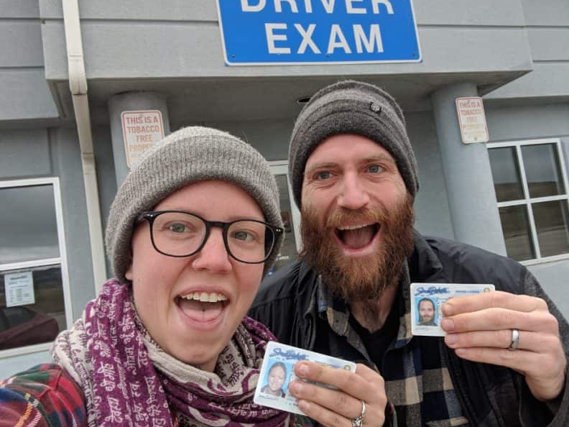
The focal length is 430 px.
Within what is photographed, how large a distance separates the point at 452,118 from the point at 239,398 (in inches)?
164

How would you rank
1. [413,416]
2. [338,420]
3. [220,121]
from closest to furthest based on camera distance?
1. [338,420]
2. [413,416]
3. [220,121]

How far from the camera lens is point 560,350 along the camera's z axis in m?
1.28

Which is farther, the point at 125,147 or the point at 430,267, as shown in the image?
the point at 125,147

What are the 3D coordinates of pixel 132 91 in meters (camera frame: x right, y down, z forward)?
(-1.28, -1.04, 3.67)

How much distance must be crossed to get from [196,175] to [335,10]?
3267 millimetres

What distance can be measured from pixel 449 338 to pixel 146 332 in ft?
2.95

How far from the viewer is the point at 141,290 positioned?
3.83 feet

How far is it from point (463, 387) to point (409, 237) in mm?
601

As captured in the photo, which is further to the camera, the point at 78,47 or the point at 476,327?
the point at 78,47

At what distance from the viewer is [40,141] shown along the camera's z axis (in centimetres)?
417

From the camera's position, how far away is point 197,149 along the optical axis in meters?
1.20

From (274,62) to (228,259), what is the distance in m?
2.93

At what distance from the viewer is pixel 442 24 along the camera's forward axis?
4123 mm

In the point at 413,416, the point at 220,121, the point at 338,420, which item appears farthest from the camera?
the point at 220,121

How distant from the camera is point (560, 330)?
157cm

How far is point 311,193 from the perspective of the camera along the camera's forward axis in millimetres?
1883

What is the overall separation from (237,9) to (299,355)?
3.27 m

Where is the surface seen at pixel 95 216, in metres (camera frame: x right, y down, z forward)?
(-1.76, 0.03, 4.10)

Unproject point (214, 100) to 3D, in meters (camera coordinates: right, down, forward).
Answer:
(-0.67, -1.09, 4.11)

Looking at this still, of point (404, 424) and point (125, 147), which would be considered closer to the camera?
point (404, 424)

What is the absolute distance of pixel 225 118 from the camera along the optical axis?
15.2 feet

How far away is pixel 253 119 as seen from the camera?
477 cm
